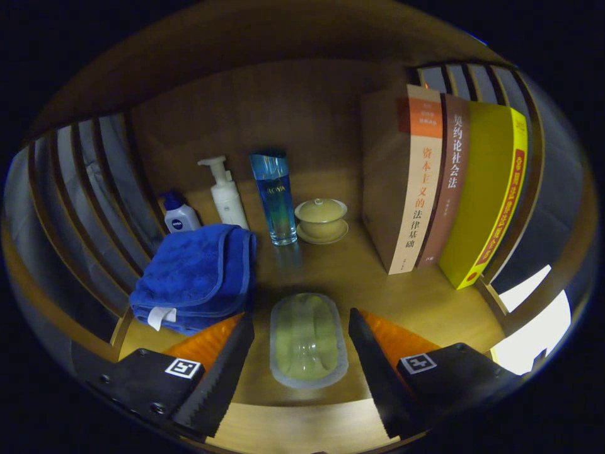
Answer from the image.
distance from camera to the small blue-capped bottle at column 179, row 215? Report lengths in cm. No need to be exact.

Around 33 centimetres

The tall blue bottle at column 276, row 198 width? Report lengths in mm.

Around 46 millimetres

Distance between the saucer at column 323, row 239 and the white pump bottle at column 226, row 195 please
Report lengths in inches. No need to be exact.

Around 7 inches

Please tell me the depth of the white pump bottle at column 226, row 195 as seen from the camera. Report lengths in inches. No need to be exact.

Around 13 inches

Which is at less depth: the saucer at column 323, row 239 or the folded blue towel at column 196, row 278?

The folded blue towel

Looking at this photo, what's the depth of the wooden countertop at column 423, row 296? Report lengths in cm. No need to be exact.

Around 23 centimetres

